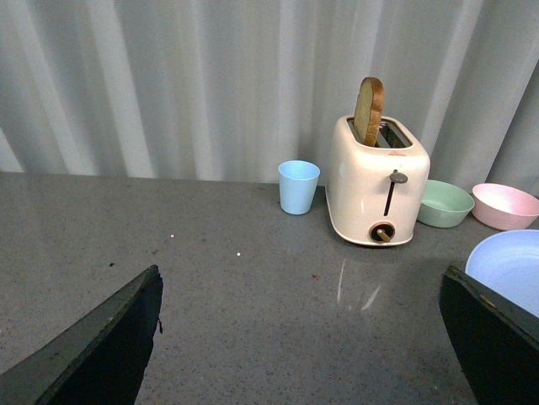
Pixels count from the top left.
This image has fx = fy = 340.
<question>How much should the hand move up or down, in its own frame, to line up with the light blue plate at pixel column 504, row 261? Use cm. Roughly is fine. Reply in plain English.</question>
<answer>The up/down offset of the light blue plate at pixel column 504, row 261 from the tool axis, in the gripper's own frame, is 21 centimetres down.</answer>
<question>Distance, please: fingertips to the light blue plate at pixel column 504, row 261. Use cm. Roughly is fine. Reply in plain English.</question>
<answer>The separation between the fingertips and the light blue plate at pixel column 504, row 261 measures 45 centimetres.</answer>
